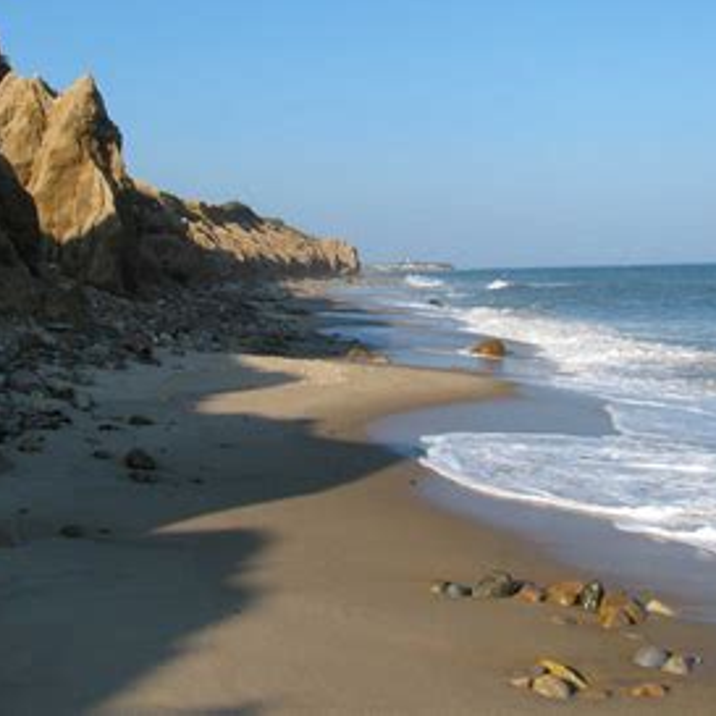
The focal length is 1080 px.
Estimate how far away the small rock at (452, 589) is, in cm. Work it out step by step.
Endpoints: (431, 586), (473, 593)
Real size ~ 27.3 cm
Size in the image = sqrt((473 - 431)**2 + (593 - 586)**2) = 43 px
Distance from the camera = focal length * real size / size in the image = 1080 * 27.3 / 43 = 685.7 cm
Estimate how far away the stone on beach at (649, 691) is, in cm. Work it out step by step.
Endpoints: (629, 690), (670, 691)
Real size ~ 19.2 cm
Size in the image = sqrt((670 - 629)**2 + (691 - 690)**2) = 41 px
Distance from the camera = focal length * real size / size in the image = 1080 * 19.2 / 41 = 505.8 cm
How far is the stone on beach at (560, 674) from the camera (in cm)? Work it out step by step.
Endpoints: (540, 659), (589, 685)
Real size ~ 27.0 cm
Size in the image = sqrt((589 - 540)**2 + (685 - 659)**2) = 55 px
Distance from the camera = focal length * real size / size in the image = 1080 * 27.0 / 55 = 530.2 cm
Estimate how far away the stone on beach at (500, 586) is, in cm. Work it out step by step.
Endpoints: (472, 586), (523, 586)
Real size ~ 32.1 cm
Size in the image = 523 - 472 = 51 px
Distance from the camera = focal length * real size / size in the image = 1080 * 32.1 / 51 = 679.8 cm
